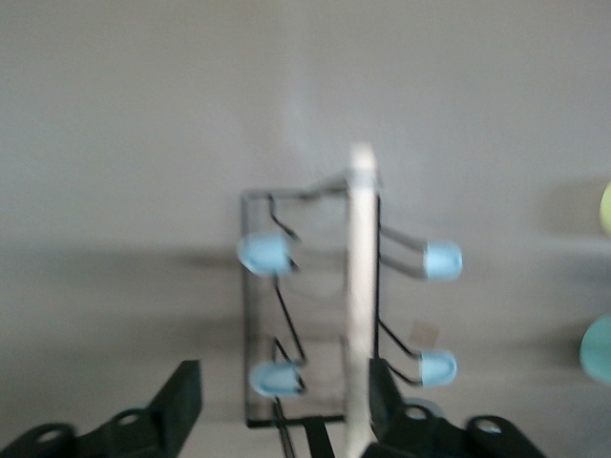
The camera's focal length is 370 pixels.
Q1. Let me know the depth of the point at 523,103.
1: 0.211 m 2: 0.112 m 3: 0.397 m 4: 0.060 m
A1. 3

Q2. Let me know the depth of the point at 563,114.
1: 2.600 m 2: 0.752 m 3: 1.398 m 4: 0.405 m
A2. 4

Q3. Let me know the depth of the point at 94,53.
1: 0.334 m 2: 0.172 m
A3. 1

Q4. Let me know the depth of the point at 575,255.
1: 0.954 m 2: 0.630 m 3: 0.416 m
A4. 3

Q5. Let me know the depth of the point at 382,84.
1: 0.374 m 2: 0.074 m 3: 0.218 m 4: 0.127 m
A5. 1

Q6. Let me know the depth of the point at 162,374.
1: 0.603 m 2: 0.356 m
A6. 2

